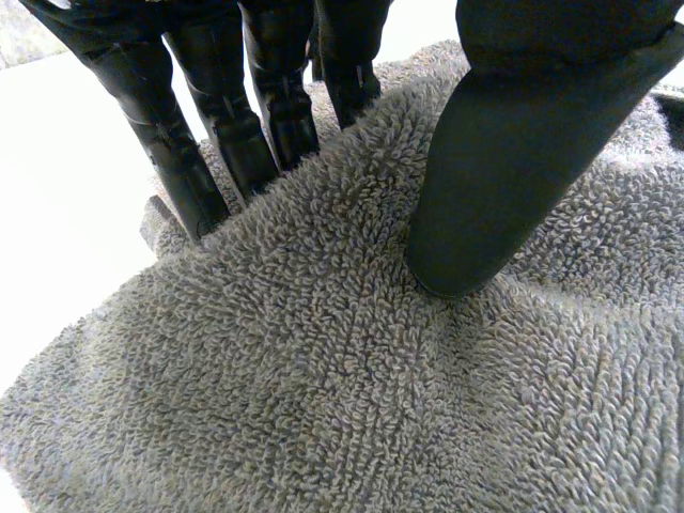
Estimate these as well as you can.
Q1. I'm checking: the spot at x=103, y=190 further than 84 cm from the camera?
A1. no

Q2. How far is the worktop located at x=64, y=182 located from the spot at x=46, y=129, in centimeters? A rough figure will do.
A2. roughly 10 cm

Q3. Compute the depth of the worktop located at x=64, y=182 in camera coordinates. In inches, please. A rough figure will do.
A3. Approximately 15 in.

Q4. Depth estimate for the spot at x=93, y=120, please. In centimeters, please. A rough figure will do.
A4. Its depth is about 45 cm.

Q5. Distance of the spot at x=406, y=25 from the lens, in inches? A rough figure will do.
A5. Close to 22 in.

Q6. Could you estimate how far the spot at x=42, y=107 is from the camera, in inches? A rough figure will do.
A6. Maybe 18 in.

